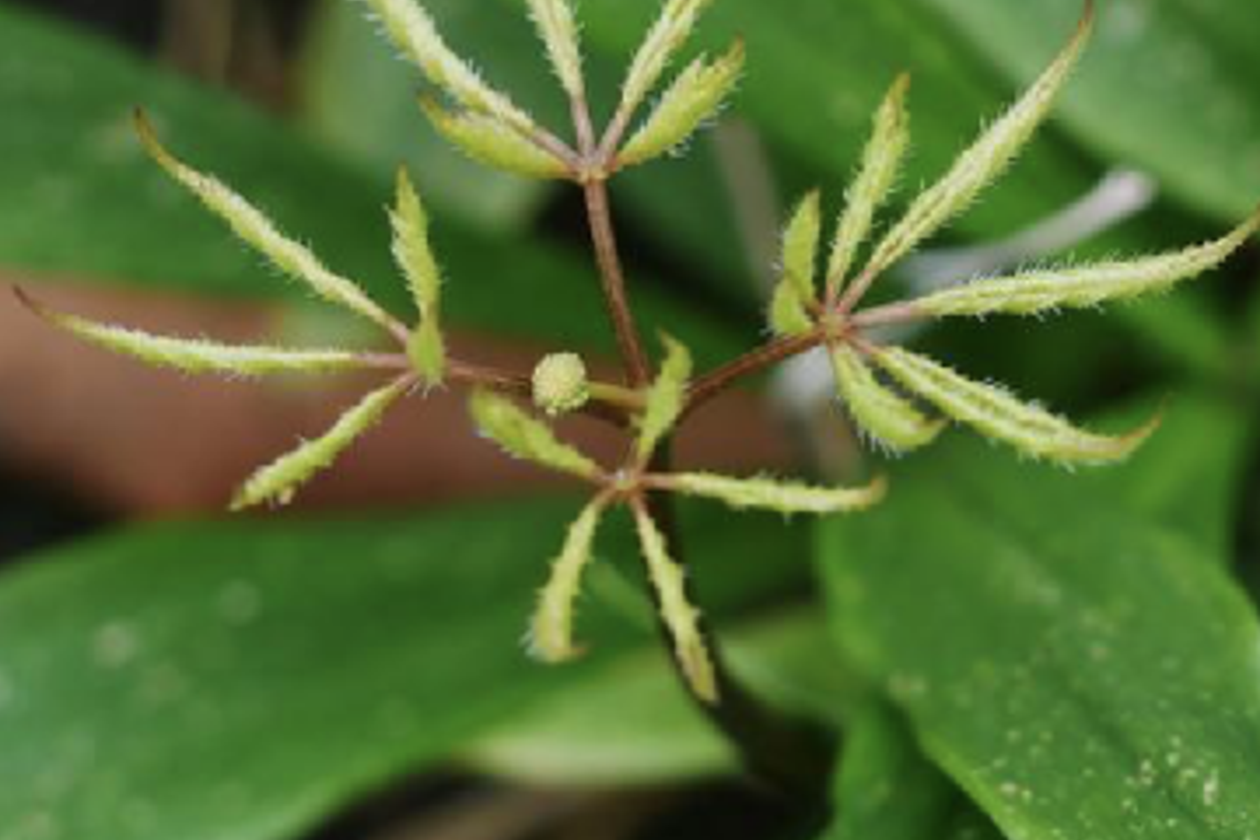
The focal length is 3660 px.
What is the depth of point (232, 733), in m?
0.38
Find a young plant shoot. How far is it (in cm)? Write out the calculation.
Position in the image: (666, 390)
Edge pixels: (47, 316), (1212, 264)
Span in pixels = √((1212 − 47)² + (316 − 264)²) = 1166 px
True span ≈ 8.5 cm
Distance from the camera = focal length × true span ÷ span in pixels = 3660 × 8.5 ÷ 1166 = 26.7 cm
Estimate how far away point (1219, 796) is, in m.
0.29
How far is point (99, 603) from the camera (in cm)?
39.1
